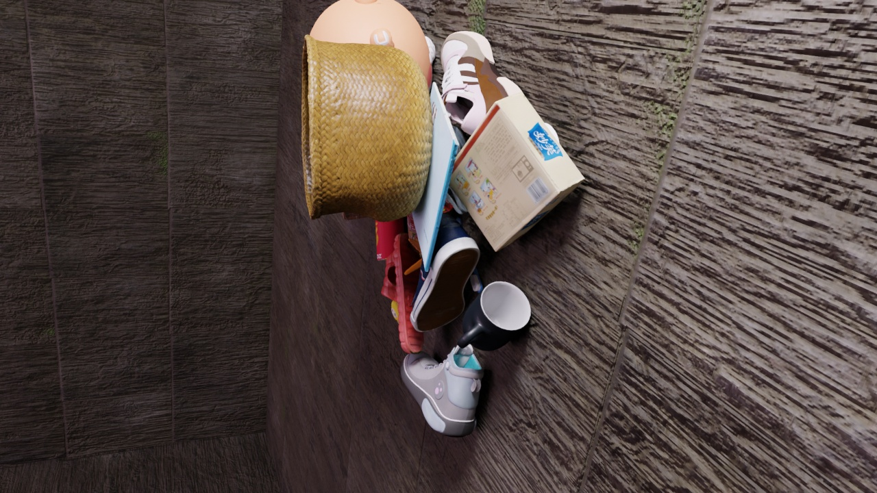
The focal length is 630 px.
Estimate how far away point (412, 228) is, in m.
1.188
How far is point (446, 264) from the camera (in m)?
1.095
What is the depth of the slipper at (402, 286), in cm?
125.9
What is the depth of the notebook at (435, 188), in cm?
102.6
